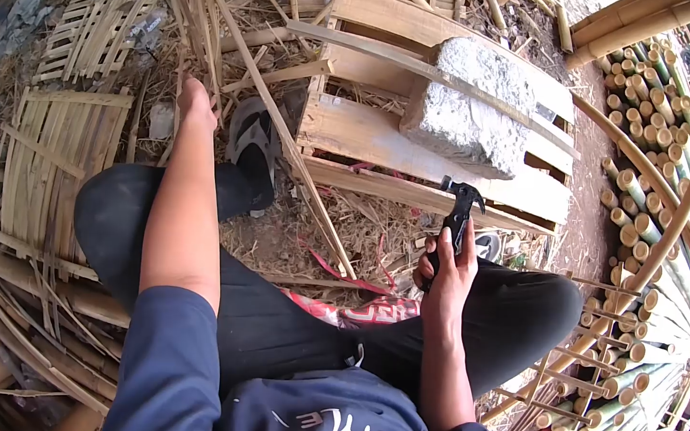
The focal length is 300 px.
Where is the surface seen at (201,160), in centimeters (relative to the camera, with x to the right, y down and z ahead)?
(-17.9, -7.0, 33.2)

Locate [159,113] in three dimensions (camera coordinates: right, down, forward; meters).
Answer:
(-0.472, -0.269, 0.614)

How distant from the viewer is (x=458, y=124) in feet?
1.22

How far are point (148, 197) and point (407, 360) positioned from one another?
42.7 cm

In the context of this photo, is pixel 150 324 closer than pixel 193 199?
Yes

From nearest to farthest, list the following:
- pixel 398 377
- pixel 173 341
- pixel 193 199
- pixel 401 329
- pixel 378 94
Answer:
1. pixel 173 341
2. pixel 193 199
3. pixel 398 377
4. pixel 401 329
5. pixel 378 94

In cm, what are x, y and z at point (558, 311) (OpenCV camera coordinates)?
(33.4, 14.5, 34.9)

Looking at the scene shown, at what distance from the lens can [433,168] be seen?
0.47 metres

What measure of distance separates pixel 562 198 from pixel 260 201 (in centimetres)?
69.9

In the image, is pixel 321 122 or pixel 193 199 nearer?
pixel 193 199

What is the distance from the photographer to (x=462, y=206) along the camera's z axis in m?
0.38

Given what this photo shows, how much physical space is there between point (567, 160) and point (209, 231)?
27.79 inches

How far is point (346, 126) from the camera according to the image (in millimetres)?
437

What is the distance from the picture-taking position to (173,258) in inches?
9.68

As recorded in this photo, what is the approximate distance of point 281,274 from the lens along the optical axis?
742 millimetres

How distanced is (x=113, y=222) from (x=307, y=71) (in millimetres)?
307

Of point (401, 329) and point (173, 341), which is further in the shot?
point (401, 329)

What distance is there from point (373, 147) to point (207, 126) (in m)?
0.25

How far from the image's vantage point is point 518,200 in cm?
50.2

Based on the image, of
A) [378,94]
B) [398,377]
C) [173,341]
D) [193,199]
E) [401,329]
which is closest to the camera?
[173,341]

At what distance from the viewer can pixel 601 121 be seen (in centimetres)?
86.3

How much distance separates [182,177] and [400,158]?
1.037ft

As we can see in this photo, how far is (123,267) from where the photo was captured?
0.835 ft
